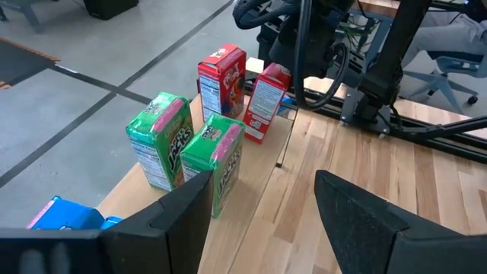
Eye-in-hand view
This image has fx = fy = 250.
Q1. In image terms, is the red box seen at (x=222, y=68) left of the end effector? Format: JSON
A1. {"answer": true}

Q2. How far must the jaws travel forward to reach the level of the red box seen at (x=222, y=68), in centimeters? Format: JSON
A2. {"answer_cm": 26.5}

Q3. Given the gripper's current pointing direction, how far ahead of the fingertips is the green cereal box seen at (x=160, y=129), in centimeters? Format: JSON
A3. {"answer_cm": 15.9}

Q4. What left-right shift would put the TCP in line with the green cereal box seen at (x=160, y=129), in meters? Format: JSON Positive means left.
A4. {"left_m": 0.103}

